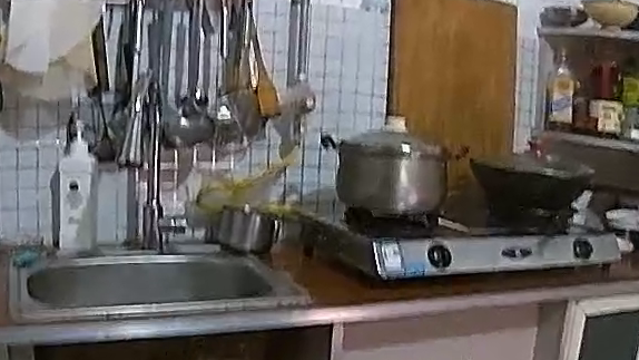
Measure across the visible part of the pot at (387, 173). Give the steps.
Physical size ~ 23.1 cm
Edges: (337, 166), (446, 166)
Size in the image = 446 - 337 = 109 px
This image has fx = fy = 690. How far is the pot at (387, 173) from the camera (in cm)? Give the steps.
Depth = focal length * physical size / size in the image = 690 * 23.1 / 109 = 146.2 cm
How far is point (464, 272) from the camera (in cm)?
133.7
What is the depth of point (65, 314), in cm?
105.9
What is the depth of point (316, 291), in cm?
126.0
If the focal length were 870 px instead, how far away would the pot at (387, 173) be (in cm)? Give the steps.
Depth = focal length * physical size / size in the image = 870 * 23.1 / 109 = 184.4 cm
